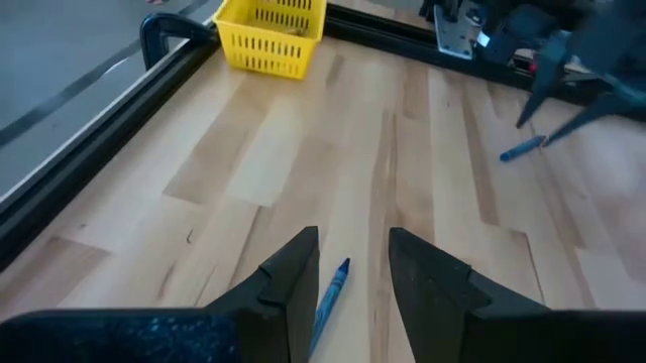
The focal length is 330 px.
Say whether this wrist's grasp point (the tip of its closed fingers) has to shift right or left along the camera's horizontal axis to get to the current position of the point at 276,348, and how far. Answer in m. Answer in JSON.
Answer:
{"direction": "left", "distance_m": 0.018}

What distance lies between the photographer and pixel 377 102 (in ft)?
1.27

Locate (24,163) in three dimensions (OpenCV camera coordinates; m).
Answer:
(-1.106, -0.076, 1.188)

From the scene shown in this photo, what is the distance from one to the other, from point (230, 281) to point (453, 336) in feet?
0.59

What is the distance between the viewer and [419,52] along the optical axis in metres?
0.47

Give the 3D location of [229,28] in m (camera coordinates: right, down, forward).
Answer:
(-0.100, -0.162, 0.338)

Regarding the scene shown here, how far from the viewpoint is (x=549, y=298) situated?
0.25 meters

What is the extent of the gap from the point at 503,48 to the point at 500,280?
347mm

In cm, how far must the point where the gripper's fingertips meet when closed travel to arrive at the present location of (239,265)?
13.9

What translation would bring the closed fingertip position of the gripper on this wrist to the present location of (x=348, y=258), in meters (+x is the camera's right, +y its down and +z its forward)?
(0.007, 0.036, 0.132)

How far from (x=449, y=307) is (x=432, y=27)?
55.8 centimetres

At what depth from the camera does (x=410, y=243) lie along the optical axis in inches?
3.59

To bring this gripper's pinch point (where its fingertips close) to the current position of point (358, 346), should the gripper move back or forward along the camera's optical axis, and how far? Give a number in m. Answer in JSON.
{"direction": "forward", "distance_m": 0.095}

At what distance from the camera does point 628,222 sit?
0.33 m

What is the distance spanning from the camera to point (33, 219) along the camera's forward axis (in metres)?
0.21

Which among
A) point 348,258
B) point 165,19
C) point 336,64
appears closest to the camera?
point 348,258

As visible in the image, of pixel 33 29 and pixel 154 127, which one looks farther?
pixel 33 29

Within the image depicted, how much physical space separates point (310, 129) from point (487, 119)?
0.753ft

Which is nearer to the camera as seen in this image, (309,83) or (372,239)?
(372,239)

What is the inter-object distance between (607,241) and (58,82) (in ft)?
6.56

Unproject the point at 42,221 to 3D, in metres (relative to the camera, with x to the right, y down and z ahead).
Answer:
(-0.188, 0.025, 0.215)

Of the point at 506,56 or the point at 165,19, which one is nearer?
the point at 165,19

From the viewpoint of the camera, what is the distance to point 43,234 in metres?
0.21

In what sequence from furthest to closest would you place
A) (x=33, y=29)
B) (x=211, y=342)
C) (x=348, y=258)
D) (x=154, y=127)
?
(x=33, y=29) → (x=154, y=127) → (x=348, y=258) → (x=211, y=342)

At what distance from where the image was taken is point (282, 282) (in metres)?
0.07

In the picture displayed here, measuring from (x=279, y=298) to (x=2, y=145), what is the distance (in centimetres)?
168.8

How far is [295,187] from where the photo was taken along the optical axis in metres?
0.28
